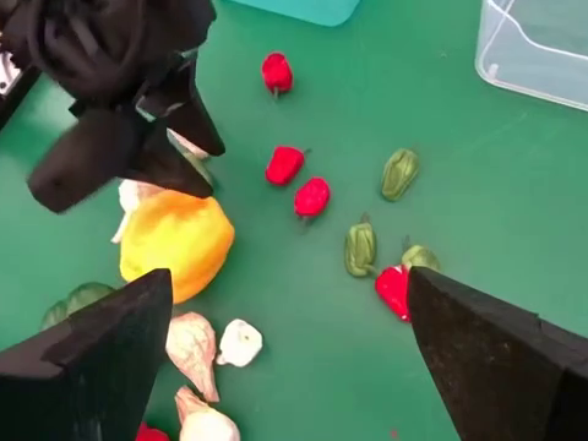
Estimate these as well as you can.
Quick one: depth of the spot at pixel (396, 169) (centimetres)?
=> ~31.6 centimetres.
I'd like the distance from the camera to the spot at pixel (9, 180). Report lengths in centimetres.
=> ~43.1 centimetres.
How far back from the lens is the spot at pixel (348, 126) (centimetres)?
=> ~35.6 centimetres.
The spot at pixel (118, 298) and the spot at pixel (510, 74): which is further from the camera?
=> The spot at pixel (510, 74).
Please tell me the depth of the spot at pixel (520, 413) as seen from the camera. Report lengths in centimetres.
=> ~7.3 centimetres.
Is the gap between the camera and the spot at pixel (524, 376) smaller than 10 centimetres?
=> Yes.
